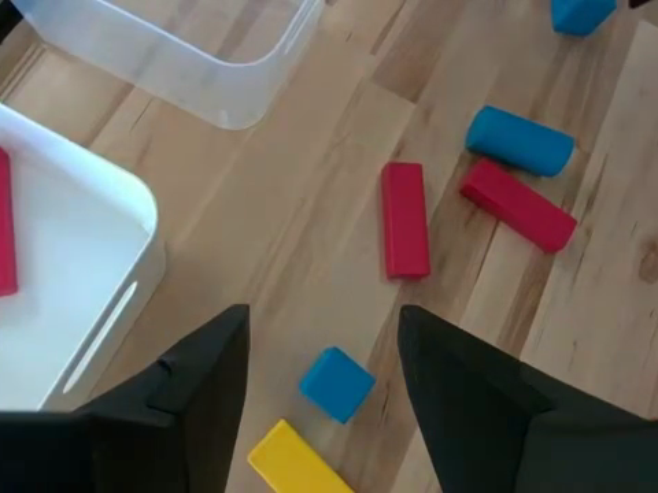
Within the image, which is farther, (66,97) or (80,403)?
(66,97)

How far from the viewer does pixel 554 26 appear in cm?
37.3

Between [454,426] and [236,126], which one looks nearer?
[454,426]

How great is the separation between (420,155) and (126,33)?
0.20m

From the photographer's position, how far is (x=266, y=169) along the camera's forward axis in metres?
0.30

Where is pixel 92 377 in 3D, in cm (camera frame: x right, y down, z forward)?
(-12.8, 7.1, 22.8)

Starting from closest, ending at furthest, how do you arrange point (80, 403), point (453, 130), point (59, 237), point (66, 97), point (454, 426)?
point (454, 426)
point (80, 403)
point (59, 237)
point (66, 97)
point (453, 130)

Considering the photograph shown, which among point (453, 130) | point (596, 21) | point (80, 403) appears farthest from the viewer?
point (596, 21)

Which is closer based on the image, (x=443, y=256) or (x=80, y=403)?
(x=80, y=403)

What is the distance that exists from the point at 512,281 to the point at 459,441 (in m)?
0.25

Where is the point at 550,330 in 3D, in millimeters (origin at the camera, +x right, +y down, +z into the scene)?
(145, 56, 304)

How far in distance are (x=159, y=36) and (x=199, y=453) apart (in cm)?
22.5

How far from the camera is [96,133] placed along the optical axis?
0.28m

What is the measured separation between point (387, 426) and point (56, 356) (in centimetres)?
20.0

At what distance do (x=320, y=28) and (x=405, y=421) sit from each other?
0.28 meters

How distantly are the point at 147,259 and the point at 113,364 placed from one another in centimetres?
8.9

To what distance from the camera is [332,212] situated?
29.9cm

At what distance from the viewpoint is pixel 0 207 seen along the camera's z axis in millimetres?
247

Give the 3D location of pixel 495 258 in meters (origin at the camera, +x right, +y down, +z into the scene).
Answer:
(0.112, 0.008, 0.311)

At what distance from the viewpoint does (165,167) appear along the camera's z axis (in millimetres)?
288

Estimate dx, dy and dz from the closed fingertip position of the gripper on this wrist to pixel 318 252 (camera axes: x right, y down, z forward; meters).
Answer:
(-0.008, -0.016, 0.180)

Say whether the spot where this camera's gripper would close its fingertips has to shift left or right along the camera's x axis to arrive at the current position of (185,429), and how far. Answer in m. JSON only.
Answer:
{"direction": "left", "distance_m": 0.018}

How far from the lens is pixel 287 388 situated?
26.4 cm

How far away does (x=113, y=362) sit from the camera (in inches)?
9.84

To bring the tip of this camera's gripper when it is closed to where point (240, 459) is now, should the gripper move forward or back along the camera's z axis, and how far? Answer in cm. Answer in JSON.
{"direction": "forward", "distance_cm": 13.9}

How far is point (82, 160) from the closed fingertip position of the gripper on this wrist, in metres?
0.17

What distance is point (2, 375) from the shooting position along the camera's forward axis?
0.772 feet
